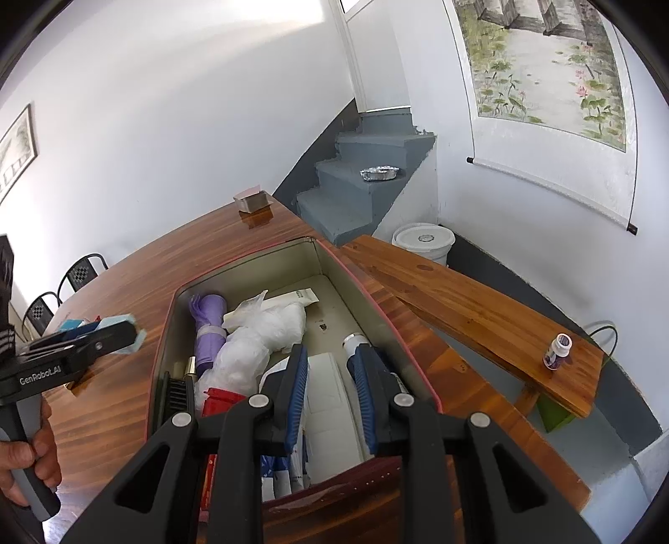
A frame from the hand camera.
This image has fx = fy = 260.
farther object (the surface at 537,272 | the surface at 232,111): The surface at 232,111
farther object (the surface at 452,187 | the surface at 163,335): The surface at 452,187
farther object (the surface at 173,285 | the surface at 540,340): The surface at 540,340
